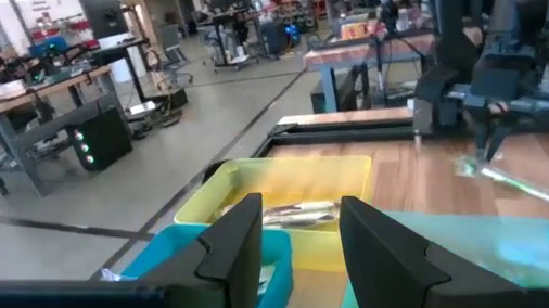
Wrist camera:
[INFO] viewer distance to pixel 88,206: 9.2ft
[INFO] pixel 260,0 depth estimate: 18.6ft
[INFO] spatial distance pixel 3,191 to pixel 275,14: 14.6ft
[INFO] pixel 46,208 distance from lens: 9.6ft
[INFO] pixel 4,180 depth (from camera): 12.2ft
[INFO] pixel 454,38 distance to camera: 1.9ft
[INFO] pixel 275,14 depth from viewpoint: 18.9ft
